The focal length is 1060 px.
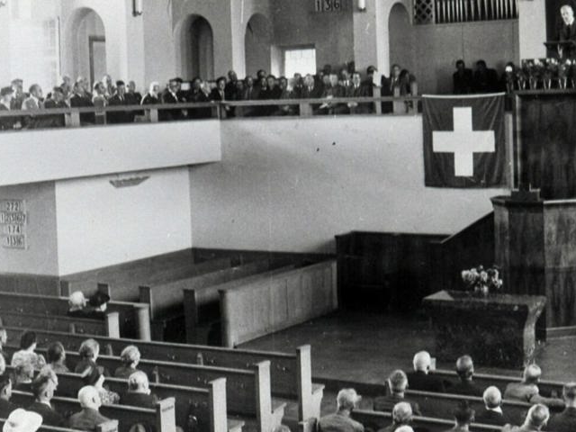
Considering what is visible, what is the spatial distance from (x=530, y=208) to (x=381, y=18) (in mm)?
8409

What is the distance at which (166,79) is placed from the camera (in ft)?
75.0

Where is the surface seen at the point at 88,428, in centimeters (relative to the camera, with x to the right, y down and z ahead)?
(-166, 178, 890)

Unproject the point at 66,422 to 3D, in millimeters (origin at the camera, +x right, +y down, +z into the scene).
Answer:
(-1928, 1796, 9263)

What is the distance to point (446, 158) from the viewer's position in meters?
17.9

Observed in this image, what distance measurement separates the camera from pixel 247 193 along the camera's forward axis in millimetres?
20375

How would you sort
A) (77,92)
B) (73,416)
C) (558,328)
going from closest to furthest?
(73,416) → (558,328) → (77,92)

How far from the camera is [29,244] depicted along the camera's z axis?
1804 cm

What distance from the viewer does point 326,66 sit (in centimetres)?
2007

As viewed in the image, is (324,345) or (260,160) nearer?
(324,345)

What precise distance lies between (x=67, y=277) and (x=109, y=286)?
157 cm

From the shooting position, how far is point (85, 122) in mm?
18720

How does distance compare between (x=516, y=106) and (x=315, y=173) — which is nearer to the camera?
(x=516, y=106)

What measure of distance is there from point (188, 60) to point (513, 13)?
23.7 ft

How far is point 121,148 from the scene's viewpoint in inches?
717

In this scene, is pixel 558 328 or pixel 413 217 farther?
pixel 413 217

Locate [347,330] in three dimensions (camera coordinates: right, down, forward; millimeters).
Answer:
(963, 1846, 17011)

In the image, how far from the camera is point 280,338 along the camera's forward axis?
16.7 metres

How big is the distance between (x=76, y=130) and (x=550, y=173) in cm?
758

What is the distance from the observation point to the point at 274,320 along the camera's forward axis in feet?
56.1

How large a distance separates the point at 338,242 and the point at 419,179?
6.26ft

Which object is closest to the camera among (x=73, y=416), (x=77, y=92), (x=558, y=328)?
(x=73, y=416)

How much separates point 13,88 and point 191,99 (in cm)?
378
